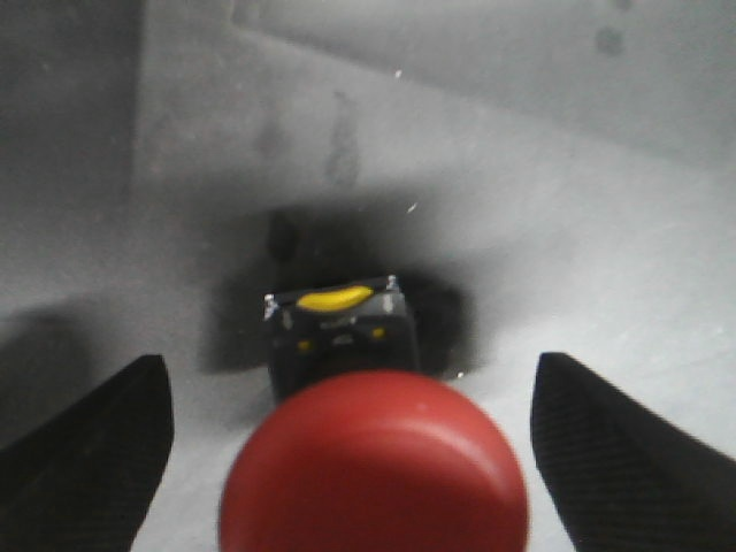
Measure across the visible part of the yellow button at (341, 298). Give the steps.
True size ≈ 1.5 cm
Endpoints: (299, 306), (371, 294)
Apparent size = √((371 - 299)² + (306 - 294)²) = 73 px
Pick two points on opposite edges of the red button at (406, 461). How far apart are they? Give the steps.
True size ≈ 3.7 cm
Endpoints: (236, 461), (515, 461)
Apparent size = 515 - 236 = 279 px
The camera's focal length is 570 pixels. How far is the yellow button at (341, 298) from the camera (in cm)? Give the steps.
Depth = focal length × true size / apparent size = 570 × 1.5 / 73 = 11.7 cm
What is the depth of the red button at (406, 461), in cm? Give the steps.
Depth = focal length × true size / apparent size = 570 × 3.7 / 279 = 7.6 cm
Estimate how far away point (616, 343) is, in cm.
15.6
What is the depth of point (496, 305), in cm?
15.1
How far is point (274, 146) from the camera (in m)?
0.139
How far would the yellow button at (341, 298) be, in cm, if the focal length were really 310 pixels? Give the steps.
Depth = focal length × true size / apparent size = 310 × 1.5 / 73 = 6.4 cm
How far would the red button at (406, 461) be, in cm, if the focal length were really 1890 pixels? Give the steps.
Depth = focal length × true size / apparent size = 1890 × 3.7 / 279 = 25.1 cm
